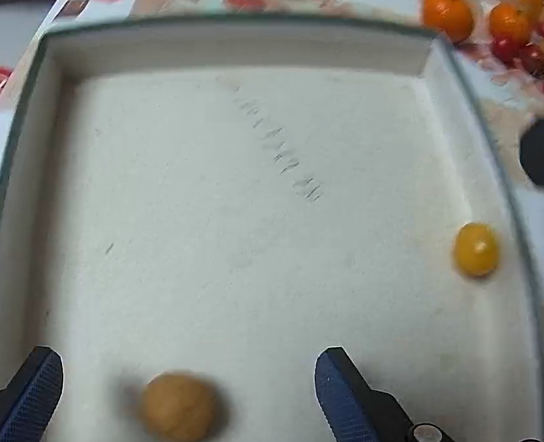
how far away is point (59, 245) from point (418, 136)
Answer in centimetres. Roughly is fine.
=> That's roughly 18cm.
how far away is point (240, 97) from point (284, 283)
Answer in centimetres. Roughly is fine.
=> That's roughly 9cm.
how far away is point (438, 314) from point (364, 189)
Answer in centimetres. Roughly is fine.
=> That's roughly 6cm.
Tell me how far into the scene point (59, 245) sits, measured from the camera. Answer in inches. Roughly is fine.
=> About 6in from the camera.
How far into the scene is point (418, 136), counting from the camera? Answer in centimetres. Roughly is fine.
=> About 20cm.
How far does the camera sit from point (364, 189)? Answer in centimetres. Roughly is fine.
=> 18cm or so.
